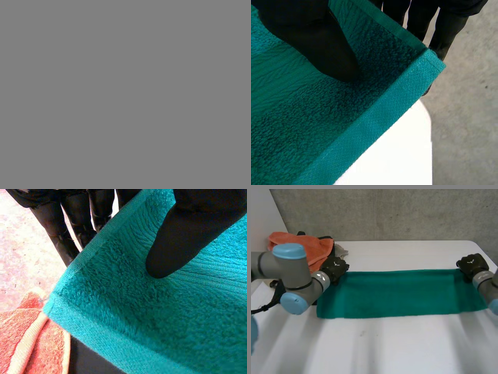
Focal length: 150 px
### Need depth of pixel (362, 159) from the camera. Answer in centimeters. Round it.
20cm

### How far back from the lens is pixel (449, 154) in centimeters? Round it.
63cm

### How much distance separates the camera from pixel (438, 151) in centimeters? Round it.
64cm

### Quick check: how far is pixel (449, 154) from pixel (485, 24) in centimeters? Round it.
50cm

